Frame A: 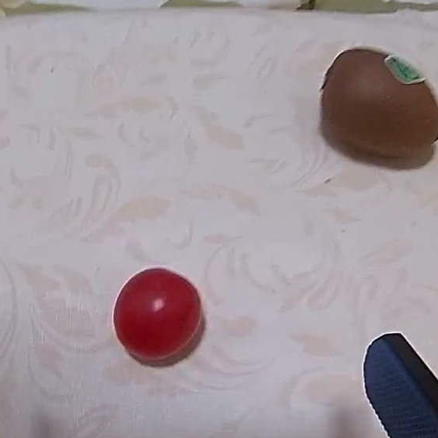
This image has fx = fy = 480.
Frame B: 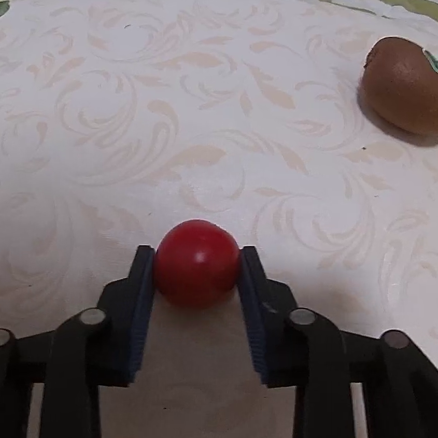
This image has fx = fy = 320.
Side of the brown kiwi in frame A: right.
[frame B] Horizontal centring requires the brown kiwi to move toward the left.
